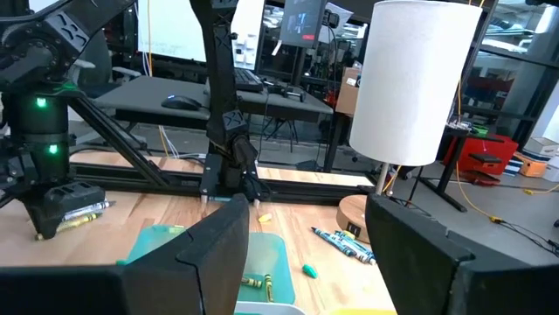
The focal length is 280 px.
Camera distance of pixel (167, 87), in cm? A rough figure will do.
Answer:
118 centimetres
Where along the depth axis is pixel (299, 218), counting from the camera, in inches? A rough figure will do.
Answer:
23 inches
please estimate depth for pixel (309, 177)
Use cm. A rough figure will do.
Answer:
78 centimetres
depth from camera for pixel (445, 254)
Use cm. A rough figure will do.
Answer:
6 centimetres
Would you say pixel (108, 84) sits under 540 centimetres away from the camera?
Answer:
yes
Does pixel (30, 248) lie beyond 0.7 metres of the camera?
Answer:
no
